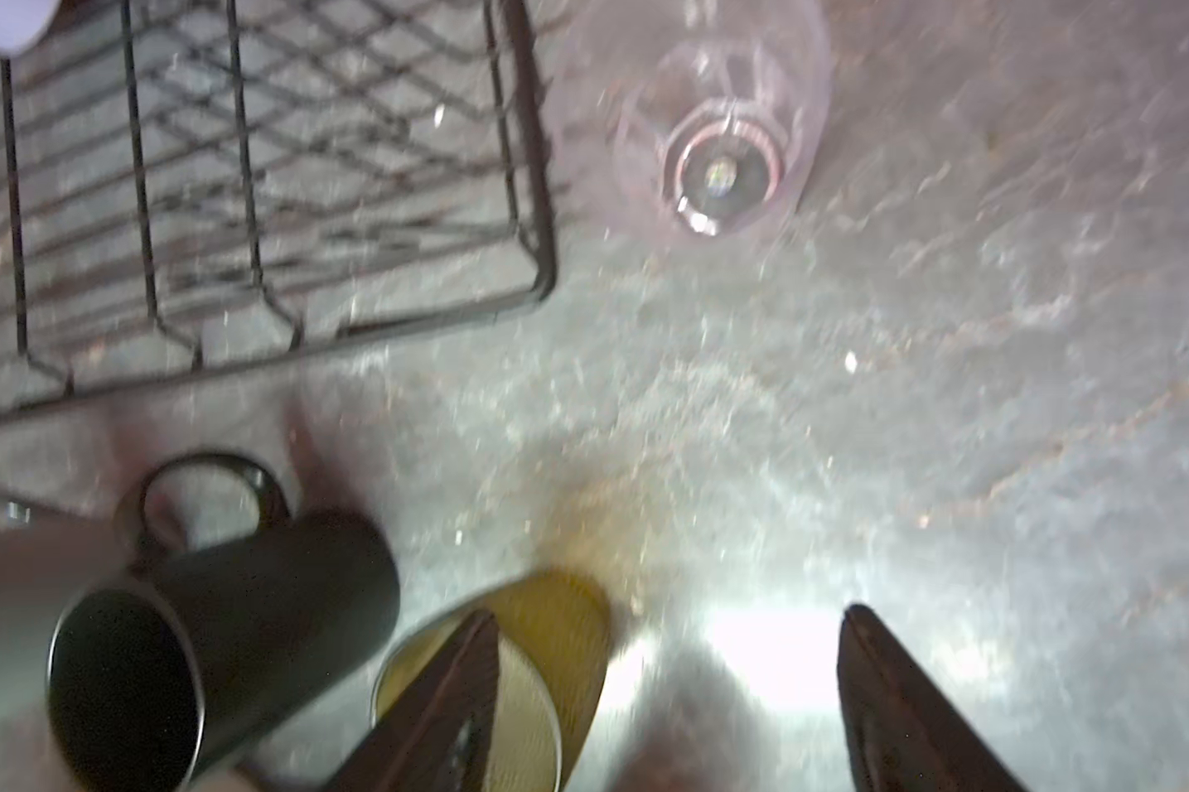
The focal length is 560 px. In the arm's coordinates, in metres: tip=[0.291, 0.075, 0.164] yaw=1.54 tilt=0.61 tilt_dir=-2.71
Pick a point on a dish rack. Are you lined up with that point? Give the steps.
Dish rack: at (242, 181)
Going straight down, the gripper lands at: (760, 474)
Gap right in the image: about -0.291 m
Gap up in the image: about 0.144 m
Image right, in the arm's axes = (cos(yaw), sin(yaw)) = (cos(1.54), sin(1.54)) = (0.031, 1.000)
Image up, in the arm's axes = (-sin(yaw), cos(yaw)) = (-1.000, 0.031)
Move = gap right * image right + gap up * image up = -0.291 * (0.031, 1.000) + 0.144 * (-1.000, 0.031) = (-0.153, -0.287) m
Goal = tip + move = (0.291, 0.075) + (-0.153, -0.287) = (0.138, -0.212) m
Length of the move = sqrt((-0.153)^2 + (-0.287)^2) = 0.325 m
Lined up (within 0.02 m)? 0.325 >= 0.02, so no
